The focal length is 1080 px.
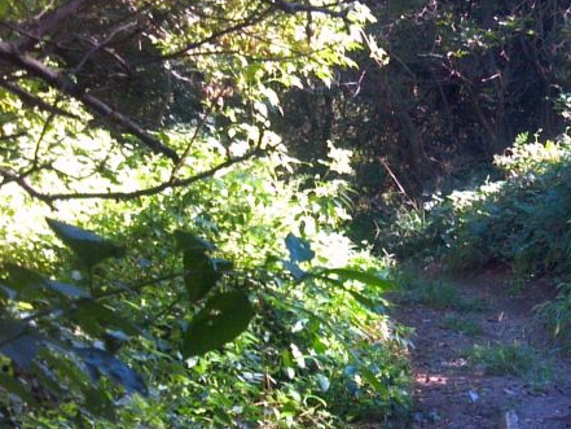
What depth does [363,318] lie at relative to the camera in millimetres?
8013

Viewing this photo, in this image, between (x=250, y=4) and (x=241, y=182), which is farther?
(x=241, y=182)

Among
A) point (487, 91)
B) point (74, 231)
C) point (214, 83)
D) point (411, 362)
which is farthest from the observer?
point (487, 91)

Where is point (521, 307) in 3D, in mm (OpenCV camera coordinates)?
(2630, 1033, 11859)

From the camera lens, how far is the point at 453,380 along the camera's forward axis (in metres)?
9.01

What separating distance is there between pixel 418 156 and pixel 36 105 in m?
16.3

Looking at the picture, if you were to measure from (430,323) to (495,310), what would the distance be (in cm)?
110

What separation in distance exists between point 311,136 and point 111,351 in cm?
1636

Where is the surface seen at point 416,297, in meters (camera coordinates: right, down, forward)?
(1.47, 0.93, 12.11)

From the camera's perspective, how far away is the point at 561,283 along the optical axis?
1159 cm

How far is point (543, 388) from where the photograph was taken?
8.72 meters

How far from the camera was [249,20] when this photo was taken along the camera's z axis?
357 cm

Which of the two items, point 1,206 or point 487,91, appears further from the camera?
point 487,91

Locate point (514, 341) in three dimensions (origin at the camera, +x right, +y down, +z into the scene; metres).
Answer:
(2.22, 1.22, 10.28)

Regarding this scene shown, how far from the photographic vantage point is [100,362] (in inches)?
88.9

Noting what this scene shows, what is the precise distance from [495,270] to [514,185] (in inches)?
49.4

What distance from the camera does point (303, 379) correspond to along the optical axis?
21.7ft

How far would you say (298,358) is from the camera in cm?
657

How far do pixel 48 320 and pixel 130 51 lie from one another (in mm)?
3727

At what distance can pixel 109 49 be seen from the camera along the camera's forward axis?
3.69 meters

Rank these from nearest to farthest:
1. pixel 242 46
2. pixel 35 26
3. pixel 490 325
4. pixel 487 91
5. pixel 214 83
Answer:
pixel 35 26 → pixel 242 46 → pixel 214 83 → pixel 490 325 → pixel 487 91

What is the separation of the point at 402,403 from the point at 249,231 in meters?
1.61

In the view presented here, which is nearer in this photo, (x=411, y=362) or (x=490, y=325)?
(x=411, y=362)
